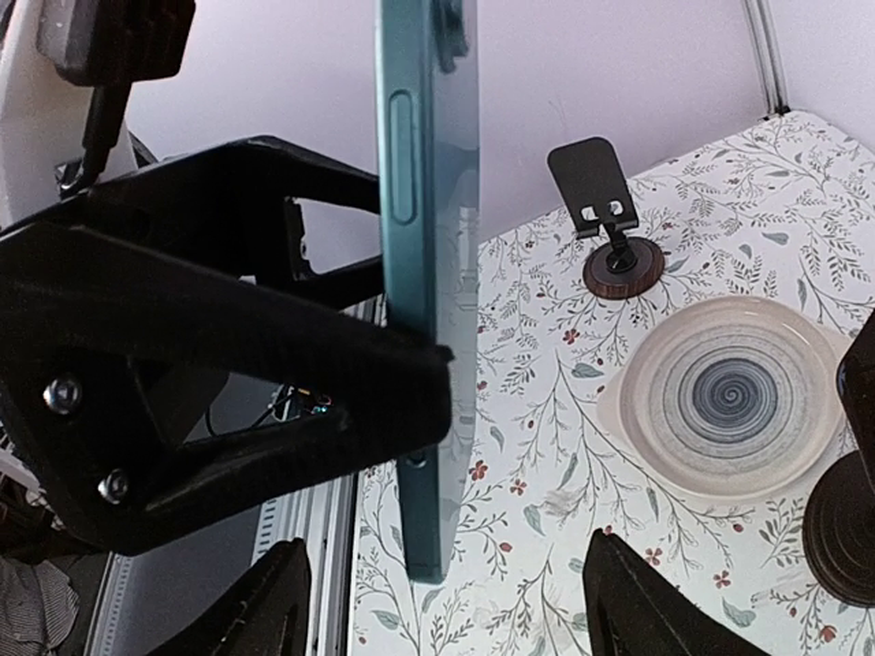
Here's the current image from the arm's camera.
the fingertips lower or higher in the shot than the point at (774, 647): higher
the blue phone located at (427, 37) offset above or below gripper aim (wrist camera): 4 inches up
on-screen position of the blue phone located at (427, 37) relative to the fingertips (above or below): above
